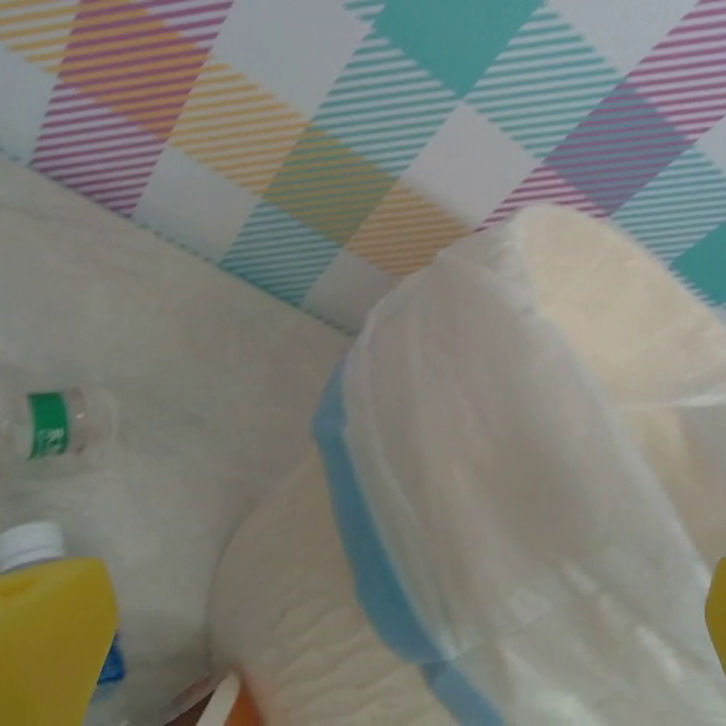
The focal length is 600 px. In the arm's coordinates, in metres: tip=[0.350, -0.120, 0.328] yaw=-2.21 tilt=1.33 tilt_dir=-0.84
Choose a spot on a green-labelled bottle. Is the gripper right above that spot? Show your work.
Green-labelled bottle: pixel (52, 424)
Going straight down, the gripper lands: below the image
Offset right in the image ≈ -0.056 m
Offset up in the image ≈ 0.178 m
Image right, in the arm's axes = (cos(yaw), sin(yaw)) = (cos(-2.21), sin(-2.21)) = (-0.597, -0.803)
Image up, in the arm's axes = (-sin(yaw), cos(yaw)) = (0.803, -0.597)
Move = offset right · image right + offset up · image up = -0.056 · (-0.597, -0.803) + 0.178 · (0.803, -0.597) = (0.176, -0.061) m
Goal = tip + move = (0.350, -0.120) + (0.176, -0.061) = (0.526, -0.181) m
Length of the move = √(0.176² + (-0.061)²) = 0.186 m
Lined up (within 0.02 m)? 0.186 ≥ 0.02, so no
